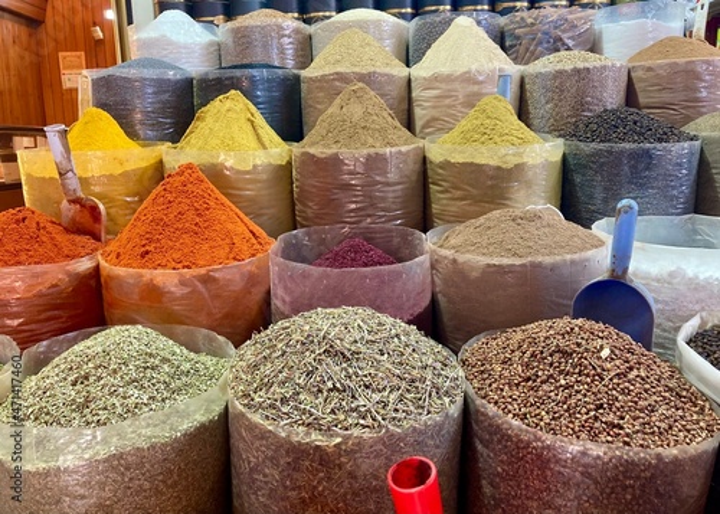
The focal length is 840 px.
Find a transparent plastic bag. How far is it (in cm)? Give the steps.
Location: (503, 288)
Edge pixels: (434, 298), (604, 272)
Size in the image = √((604 - 434)² + (298 - 272)²) = 172 px
Physical size ≈ 38.0 cm
Distance = focal length × physical size / size in the image = 840 × 38.0 / 172 = 185.6 cm
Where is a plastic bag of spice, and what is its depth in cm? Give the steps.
Location: (353, 282)
Edge pixels: (271, 268), (431, 278)
Size in the image = √((431 - 271)² + (278 - 268)²) = 160 px
Physical size ≈ 35.0 cm
Distance = focal length × physical size / size in the image = 840 × 35.0 / 160 = 183.8 cm
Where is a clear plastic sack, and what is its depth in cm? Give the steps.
Location: (190, 297)
Edge pixels: (102, 294), (268, 298)
Size in the image = √((268 - 102)² + (298 - 294)²) = 166 px
Physical size ≈ 37.9 cm
Distance = focal length × physical size / size in the image = 840 × 37.9 / 166 = 191.8 cm
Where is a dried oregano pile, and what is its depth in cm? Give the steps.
Location: (344, 373)
Edge pixels: (232, 370), (460, 376)
Size in the image = √((460 - 232)² + (376 - 370)²) = 228 px
Physical size ≈ 40.2 cm
Distance = focal length × physical size / size in the image = 840 × 40.2 / 228 = 148.1 cm
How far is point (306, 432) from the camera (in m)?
1.389
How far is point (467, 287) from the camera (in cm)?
187.5
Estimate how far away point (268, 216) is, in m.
2.364
